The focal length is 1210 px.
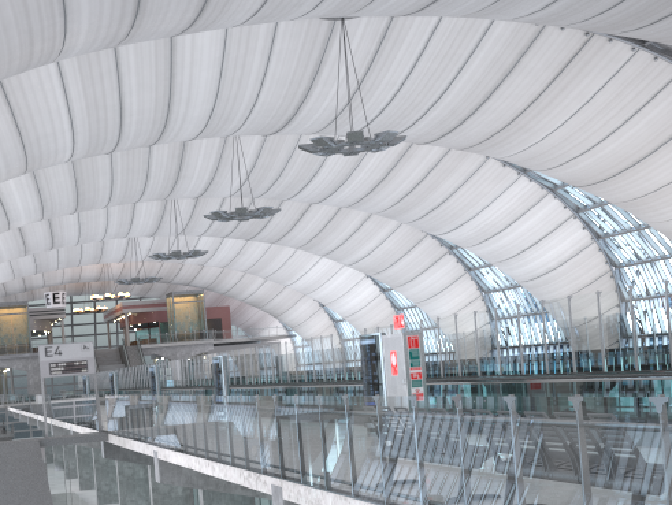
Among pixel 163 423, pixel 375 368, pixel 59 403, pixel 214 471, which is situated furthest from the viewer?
pixel 59 403

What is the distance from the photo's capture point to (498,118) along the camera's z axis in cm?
5389

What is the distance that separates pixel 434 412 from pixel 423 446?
44 cm

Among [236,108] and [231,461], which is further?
[236,108]

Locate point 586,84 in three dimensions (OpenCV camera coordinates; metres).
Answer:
(10.39, -6.94, 51.89)

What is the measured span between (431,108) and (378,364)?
1266 inches

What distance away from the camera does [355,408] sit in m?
12.1

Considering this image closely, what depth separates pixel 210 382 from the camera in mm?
49939

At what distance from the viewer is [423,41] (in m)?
48.7

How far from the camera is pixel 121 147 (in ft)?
171

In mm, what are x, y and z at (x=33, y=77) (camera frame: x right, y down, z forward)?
(-10965, -6321, 44192)

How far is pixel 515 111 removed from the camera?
53.4 m

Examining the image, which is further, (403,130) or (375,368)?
(403,130)

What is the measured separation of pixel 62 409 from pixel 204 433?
2867 cm

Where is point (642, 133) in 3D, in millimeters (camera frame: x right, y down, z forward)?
(13304, -5111, 54188)

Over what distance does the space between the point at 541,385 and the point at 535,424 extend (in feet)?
33.8

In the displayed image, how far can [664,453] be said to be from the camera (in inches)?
272

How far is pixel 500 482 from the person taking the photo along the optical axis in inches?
353

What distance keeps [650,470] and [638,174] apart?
51.2 metres

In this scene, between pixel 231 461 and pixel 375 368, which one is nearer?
pixel 231 461

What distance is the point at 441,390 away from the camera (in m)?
22.3

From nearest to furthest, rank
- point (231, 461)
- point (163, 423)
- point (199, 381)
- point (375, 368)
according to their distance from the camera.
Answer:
1. point (231, 461)
2. point (375, 368)
3. point (163, 423)
4. point (199, 381)

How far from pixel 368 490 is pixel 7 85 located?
35.3 meters
